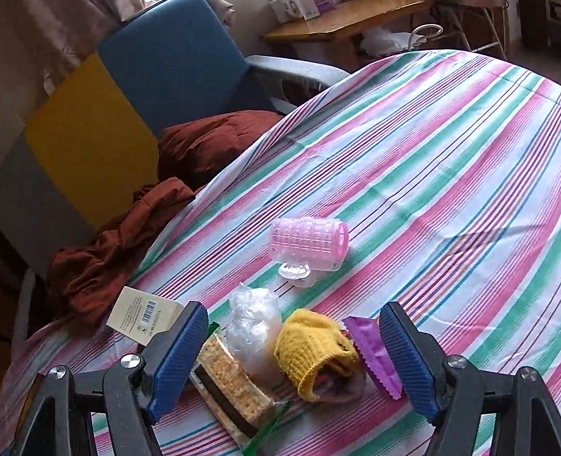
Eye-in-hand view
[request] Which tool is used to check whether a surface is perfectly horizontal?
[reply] A spirit level
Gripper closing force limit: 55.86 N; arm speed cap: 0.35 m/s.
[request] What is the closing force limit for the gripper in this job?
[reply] The gripper's closing force limit is 55.86 N.
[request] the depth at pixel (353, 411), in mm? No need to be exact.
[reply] I'd estimate 162 millimetres.
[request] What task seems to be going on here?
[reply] The gripper seems to be picking up small items from a striped cloth.
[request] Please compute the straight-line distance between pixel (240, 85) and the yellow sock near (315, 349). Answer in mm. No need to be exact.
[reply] The distance is about 859 millimetres.
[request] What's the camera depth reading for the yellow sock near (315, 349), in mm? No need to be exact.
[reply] It's 142 millimetres away.
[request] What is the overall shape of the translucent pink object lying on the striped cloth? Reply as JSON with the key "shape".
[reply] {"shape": "cylinder"}
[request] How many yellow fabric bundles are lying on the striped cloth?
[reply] There is one yellow fabric bundle on the striped cloth.
